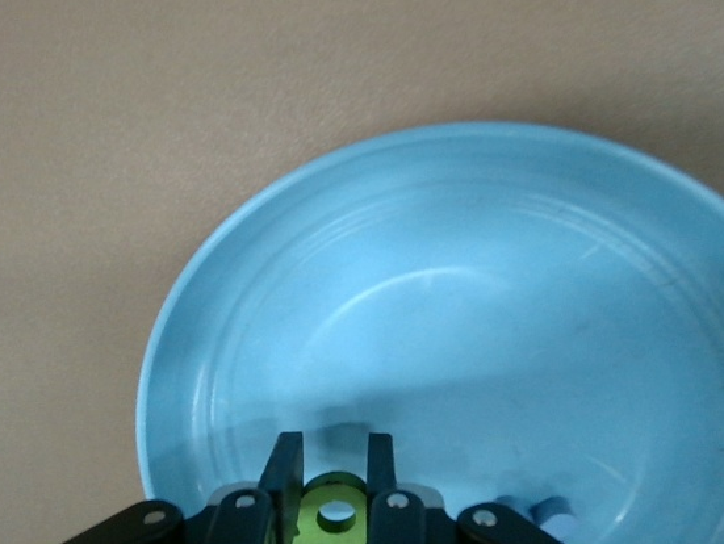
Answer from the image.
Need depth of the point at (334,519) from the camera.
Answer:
15.5 centimeters.
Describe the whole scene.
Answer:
A shiny, round blue dish sits on a plain tan surface and runs off the edge of the view. Black gripper fingers reach in from the bottom with a yellow-green piece between them. A small blue object is partly hidden beside the gripper at the bottom.
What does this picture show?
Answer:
A black gripper has a yellow-green piece with a round hole between its fingers, over a round blue dish on a tan surface.
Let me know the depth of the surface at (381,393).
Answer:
16.5 centimeters.
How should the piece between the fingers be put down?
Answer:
Lower it gently until it is resting on something before opening the fingers.
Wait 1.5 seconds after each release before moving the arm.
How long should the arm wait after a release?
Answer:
It should wait 1.5 seconds.
